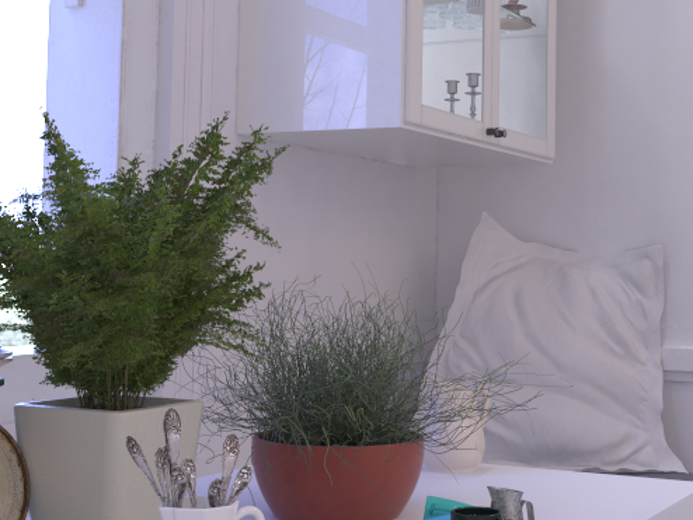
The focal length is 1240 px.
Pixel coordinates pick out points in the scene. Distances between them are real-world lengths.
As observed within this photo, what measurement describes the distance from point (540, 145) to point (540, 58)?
0.22m

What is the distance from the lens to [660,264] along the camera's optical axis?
307 cm

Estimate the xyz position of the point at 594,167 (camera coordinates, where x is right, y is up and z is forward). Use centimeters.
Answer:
(64, 24, 318)

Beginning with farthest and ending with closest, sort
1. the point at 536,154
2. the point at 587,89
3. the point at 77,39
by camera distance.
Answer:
the point at 587,89, the point at 536,154, the point at 77,39

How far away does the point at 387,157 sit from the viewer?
304 centimetres

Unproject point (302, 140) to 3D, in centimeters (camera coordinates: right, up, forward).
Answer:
(-9, 26, 270)

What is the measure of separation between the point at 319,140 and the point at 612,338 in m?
0.92

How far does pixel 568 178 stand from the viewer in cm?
322

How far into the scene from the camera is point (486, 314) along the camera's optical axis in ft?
10.1

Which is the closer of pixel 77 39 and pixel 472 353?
pixel 77 39

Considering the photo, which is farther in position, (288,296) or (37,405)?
(288,296)

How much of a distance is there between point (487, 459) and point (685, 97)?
1027 millimetres

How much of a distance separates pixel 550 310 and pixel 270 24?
1038 mm

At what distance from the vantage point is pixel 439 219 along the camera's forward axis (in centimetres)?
341

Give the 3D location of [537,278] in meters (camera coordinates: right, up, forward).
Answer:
(0.49, -0.05, 3.14)

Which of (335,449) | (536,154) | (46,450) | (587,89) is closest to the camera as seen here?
(46,450)

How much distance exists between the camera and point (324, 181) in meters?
2.90

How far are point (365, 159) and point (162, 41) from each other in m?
0.77

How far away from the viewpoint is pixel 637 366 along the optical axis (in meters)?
3.05

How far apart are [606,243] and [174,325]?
6.21ft

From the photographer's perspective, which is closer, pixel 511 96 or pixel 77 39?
pixel 77 39

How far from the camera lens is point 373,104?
243 cm

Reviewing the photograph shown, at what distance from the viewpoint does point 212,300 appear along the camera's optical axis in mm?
1590
